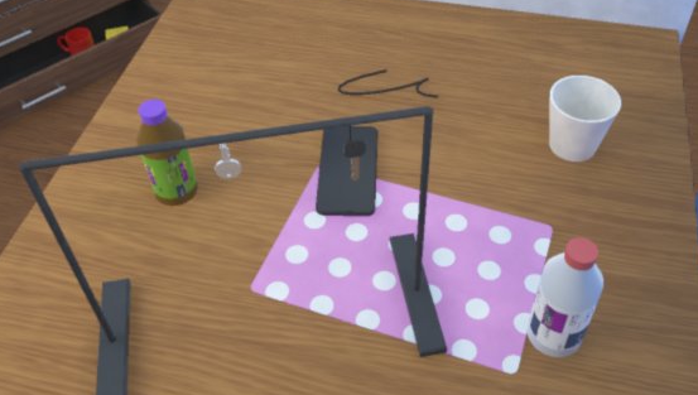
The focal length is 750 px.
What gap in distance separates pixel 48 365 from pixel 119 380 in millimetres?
90

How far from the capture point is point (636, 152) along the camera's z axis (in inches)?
39.67

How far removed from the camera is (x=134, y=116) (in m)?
1.08

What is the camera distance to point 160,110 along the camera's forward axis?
874 mm

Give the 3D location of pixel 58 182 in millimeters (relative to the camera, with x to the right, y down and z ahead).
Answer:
(-383, -20, 1002)

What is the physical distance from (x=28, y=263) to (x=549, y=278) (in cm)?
61.0

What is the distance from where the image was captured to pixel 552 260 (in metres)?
0.75

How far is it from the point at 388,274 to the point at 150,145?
0.36 metres

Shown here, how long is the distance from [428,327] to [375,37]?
0.54 meters

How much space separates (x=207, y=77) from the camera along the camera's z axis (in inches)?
44.53

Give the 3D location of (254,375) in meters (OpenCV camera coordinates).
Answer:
(-0.101, 0.190, 0.813)

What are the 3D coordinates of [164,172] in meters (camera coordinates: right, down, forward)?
(-0.224, -0.031, 0.920)

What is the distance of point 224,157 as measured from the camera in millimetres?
650

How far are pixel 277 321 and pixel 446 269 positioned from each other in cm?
20.7

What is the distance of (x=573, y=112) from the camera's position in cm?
101.8

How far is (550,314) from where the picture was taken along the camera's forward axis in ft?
2.50

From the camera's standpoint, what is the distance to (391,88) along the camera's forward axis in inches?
43.20
